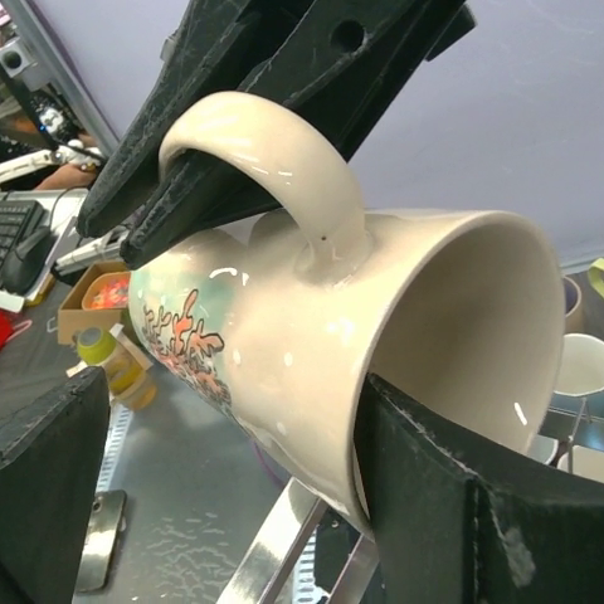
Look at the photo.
Reading the image line by line, starting at the top like a page of text, which of the cream mug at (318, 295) or the handle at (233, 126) comes earlier?
Answer: the handle
A scan reads the image's pixels row by row starting from the top. Which does it reach first, the cream mug or the handle?
Answer: the handle
